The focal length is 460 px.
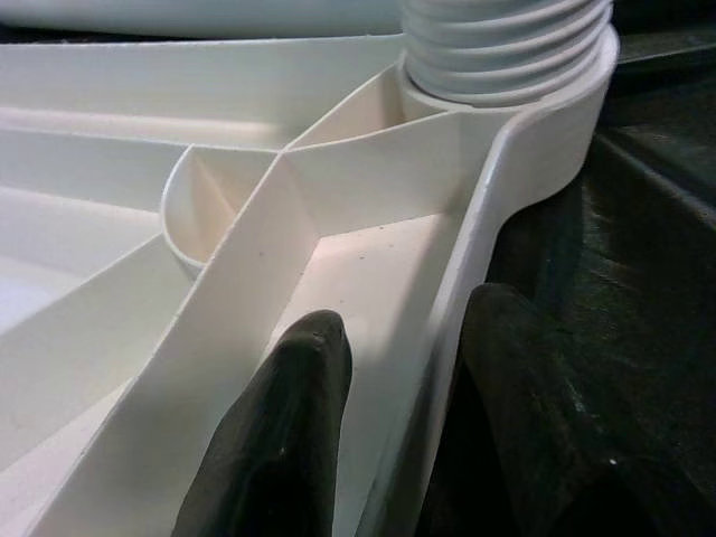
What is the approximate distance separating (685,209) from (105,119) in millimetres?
279

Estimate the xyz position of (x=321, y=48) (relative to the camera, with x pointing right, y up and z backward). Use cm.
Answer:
(-1.7, 8.4, -16.8)

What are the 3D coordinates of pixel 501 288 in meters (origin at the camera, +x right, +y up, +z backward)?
(0.028, -0.003, -0.094)

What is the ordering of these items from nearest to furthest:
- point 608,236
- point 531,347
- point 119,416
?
1. point 531,347
2. point 119,416
3. point 608,236

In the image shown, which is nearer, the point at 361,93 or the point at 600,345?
the point at 600,345

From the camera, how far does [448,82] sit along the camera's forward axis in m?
0.119

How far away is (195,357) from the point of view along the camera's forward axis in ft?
0.373

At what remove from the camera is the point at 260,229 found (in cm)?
13.4

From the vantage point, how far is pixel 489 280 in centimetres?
13.6

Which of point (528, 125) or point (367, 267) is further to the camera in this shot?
point (367, 267)

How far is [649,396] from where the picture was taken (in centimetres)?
10.5

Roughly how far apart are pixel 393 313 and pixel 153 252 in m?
0.075

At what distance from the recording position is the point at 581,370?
0.212 feet

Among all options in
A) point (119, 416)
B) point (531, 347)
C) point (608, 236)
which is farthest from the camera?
point (608, 236)

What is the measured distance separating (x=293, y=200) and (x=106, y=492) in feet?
0.298

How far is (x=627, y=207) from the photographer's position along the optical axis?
13.7cm

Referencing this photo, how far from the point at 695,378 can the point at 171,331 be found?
4.90 inches

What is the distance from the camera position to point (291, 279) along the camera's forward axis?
148 mm

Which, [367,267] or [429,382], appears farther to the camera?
[367,267]

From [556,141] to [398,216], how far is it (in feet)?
0.173

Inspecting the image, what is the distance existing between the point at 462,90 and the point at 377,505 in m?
0.100

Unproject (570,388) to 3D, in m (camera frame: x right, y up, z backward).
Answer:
(0.028, -0.016, -0.062)

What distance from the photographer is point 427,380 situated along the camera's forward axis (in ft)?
0.264
